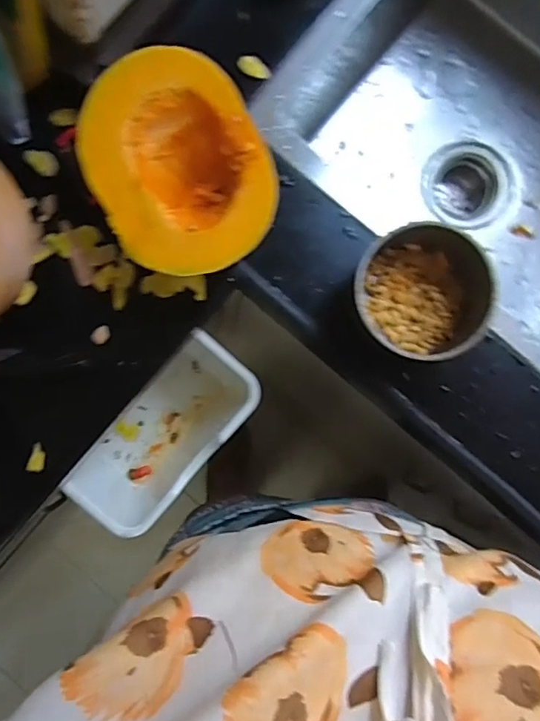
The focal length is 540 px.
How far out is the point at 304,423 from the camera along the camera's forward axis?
1.25 metres

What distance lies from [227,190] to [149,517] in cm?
31.1

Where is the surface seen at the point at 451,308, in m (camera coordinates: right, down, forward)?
(0.151, -0.043, 0.487)

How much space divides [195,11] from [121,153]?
161 millimetres

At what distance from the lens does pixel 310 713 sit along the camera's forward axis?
0.22m

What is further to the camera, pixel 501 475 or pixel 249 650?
pixel 501 475

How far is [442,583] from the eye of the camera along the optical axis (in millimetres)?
279

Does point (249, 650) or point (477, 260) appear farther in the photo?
point (477, 260)

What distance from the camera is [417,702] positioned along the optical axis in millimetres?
232

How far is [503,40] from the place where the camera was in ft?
2.49

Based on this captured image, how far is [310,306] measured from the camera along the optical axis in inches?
20.81

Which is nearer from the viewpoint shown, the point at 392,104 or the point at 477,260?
the point at 477,260

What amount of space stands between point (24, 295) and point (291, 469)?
89.3cm

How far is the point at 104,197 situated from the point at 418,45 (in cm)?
52.2

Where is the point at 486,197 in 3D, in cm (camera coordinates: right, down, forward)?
(27.6, -21.0, 75.7)

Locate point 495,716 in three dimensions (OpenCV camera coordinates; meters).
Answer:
(0.092, 0.148, 0.231)

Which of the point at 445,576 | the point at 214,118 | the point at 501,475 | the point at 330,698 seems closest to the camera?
the point at 330,698

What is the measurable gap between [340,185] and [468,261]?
0.30 metres

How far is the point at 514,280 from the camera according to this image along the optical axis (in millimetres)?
727

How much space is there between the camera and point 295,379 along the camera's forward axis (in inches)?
48.57

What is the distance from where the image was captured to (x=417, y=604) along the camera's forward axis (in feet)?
0.87

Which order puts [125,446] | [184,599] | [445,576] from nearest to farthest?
[184,599], [445,576], [125,446]

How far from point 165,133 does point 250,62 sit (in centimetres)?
13.3
